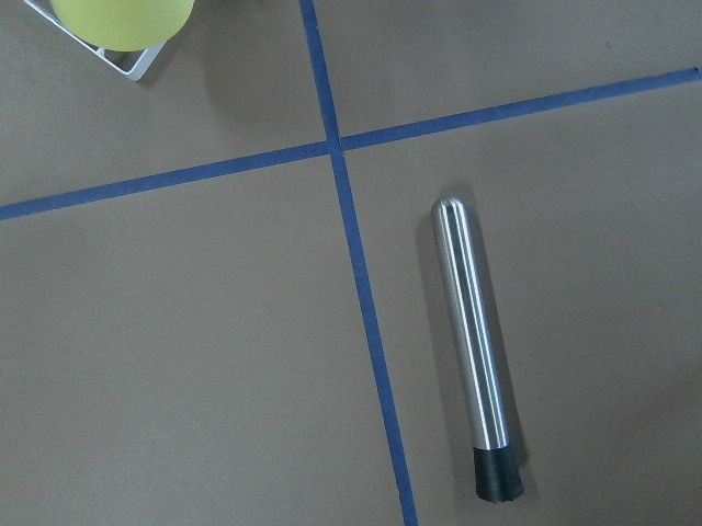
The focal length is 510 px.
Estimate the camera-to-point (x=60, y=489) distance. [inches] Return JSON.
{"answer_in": 14.3}
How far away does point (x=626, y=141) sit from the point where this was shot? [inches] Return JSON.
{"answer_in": 14.3}
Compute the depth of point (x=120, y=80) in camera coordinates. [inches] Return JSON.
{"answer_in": 14.1}
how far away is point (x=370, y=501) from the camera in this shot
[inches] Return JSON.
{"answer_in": 14.4}
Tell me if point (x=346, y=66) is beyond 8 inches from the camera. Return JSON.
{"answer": true}
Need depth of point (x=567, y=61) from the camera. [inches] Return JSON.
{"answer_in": 14.2}
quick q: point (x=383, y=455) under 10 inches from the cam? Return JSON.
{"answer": false}
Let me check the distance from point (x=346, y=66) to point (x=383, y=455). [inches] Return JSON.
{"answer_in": 10.9}
